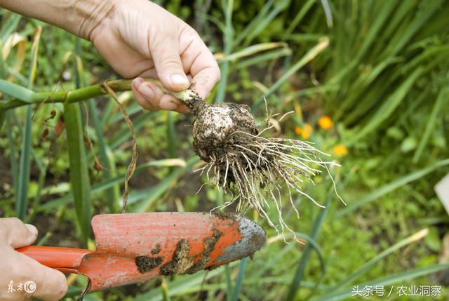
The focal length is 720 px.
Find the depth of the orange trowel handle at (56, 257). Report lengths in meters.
0.613
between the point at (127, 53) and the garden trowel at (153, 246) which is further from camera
point at (127, 53)
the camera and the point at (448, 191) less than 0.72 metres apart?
No
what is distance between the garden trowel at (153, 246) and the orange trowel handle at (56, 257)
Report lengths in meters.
0.086
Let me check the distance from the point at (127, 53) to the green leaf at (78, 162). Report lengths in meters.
0.127
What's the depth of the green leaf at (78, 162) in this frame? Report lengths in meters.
0.728
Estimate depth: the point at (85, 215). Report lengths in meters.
0.771
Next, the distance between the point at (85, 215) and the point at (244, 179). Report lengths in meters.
0.196
